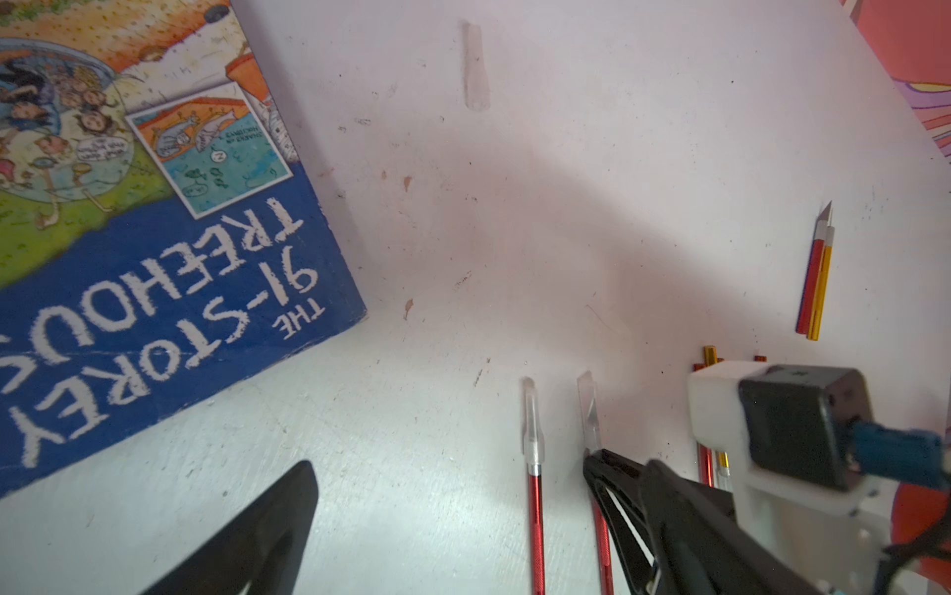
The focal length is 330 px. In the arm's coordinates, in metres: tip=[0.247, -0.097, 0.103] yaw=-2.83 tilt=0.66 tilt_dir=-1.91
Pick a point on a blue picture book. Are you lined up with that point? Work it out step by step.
Blue picture book: at (154, 267)
Where the gripper would land if it went straight down: (406, 401)
Error right in the image ≈ -0.094 m
Error up in the image ≈ 0.061 m
Image right, in the arm's axes = (cos(yaw), sin(yaw)) = (cos(-2.83), sin(-2.83)) = (-0.952, -0.307)
Image up, in the arm's axes = (-sin(yaw), cos(yaw)) = (0.307, -0.952)
Move = error right * image right + error up * image up = -0.094 * (-0.952, -0.307) + 0.061 * (0.307, -0.952) = (0.108, -0.029) m
Target = tip + move = (0.247, -0.097) + (0.108, -0.029) = (0.355, -0.126) m
Distance to move = sqrt(0.108^2 + (-0.029)^2) = 0.112 m
Lined up (within 0.02 m)? 0.112 >= 0.02, so no
